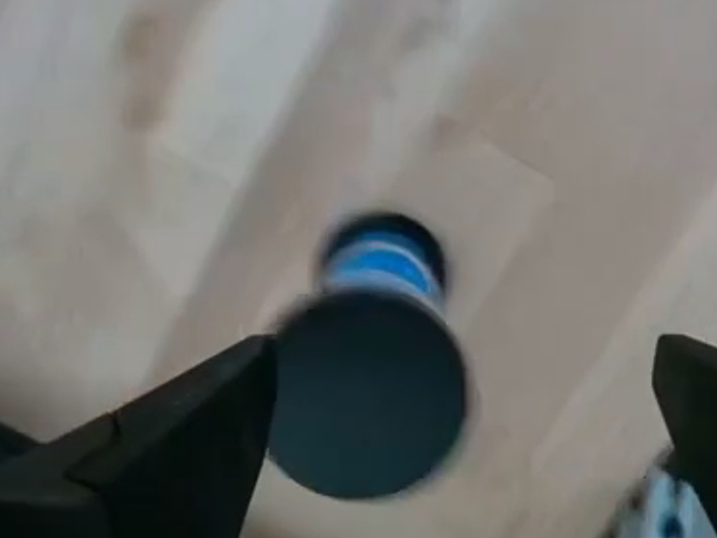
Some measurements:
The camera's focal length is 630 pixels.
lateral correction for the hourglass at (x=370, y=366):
Left
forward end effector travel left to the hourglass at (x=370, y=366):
0.8 centimeters
